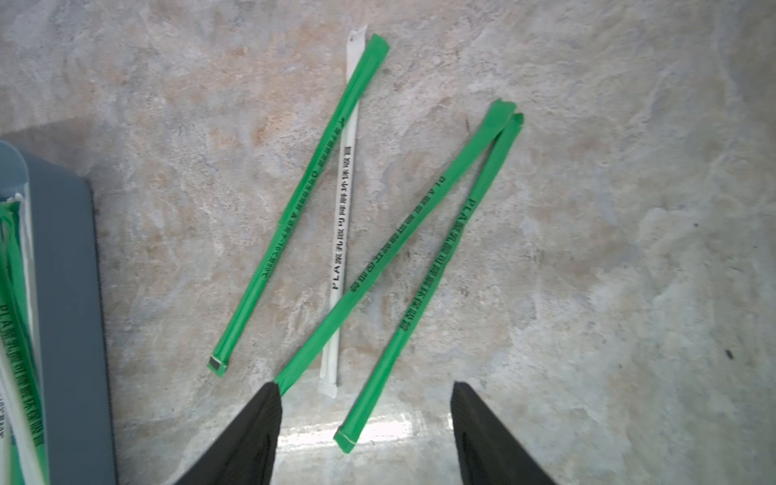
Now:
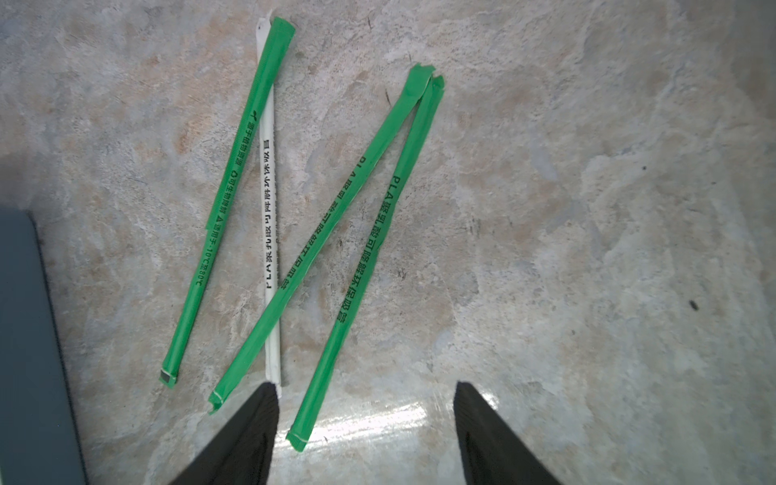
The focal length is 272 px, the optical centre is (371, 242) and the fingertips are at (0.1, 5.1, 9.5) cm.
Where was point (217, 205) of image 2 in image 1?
[294, 202]
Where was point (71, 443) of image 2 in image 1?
[104, 420]
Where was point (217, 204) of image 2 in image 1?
[294, 201]
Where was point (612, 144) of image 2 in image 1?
[670, 199]
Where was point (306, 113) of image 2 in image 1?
[388, 127]
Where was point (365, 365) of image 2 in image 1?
[420, 375]
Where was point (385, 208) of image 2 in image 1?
[458, 228]
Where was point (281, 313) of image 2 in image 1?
[347, 316]
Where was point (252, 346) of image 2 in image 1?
[315, 345]
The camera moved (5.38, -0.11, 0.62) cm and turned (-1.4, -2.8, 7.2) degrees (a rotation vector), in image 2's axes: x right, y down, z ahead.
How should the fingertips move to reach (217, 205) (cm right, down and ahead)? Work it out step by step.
Match in image 1: (294, 202)
Lens distortion: small
With the camera's turn undone = (294, 202) rotated by (1.4, 2.8, -7.2) degrees = (303, 205)
Parallax in x = 303 - 217 = 86 px
Pixels from centre = 303 - 371 = -68 px
Depth = (focal length * move right - pixels from centre * move ahead) / parallax = (272 * 5.38 - (-68) * 0.62) / 86 = (1463.36 - (-42.16)) / 86 = 1505.52 / 86 = 17.5 cm
Right of the camera ≈ -9.9 cm
Down from the camera ≈ -2.2 cm
From the fingertips = (right, down, depth) - fingertips = (-9.9, -2.2, 17.5) - (0.1, 5.1, 9.5) = (-10.0, -7.3, 8.0) cm
Between the fingers? no
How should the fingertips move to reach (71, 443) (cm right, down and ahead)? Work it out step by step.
Match in image 1: (104, 420)
Lens distortion: small
With the camera's turn undone = (104, 420) rotated by (1.4, 2.8, -7.2) degrees = (155, 433)
Parallax in x = 155 - 71 = 84 px
Pixels from centre = 155 - 371 = -216 px
Depth = (focal length * move right - pixels from centre * move ahead) / parallax = (272 * 5.38 - (-216) * 0.62) / 84 = (1463.36 - (-133.92)) / 84 = 1597.28 / 84 = 19.0 cm
Right of the camera ≈ -21.0 cm
Down from the camera ≈ 13.2 cm
From the fingertips = (right, down, depth) - fingertips = (-21.0, 13.2, 19.0) - (0.1, 5.1, 9.5) = (-21.1, 8.1, 9.5) cm
Between the fingers? no
